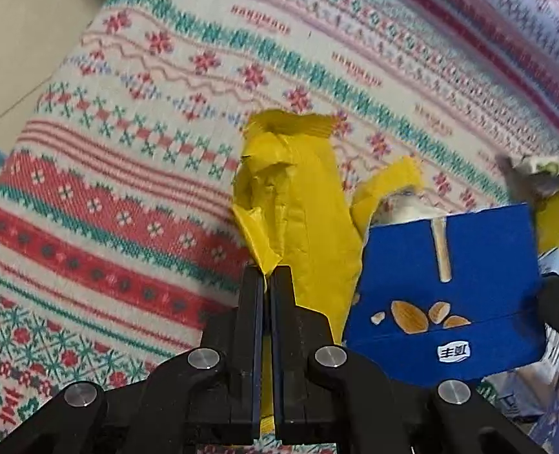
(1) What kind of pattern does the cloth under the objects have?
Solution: It has rows of small flowers and leaves with red and green bands.
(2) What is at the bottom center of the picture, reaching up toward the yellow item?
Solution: A black gripper
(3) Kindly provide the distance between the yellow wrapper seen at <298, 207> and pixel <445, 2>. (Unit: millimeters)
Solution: 313 mm
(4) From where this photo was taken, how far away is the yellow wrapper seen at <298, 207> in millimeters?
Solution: 131 mm
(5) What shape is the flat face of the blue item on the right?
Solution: Roughly rectangular
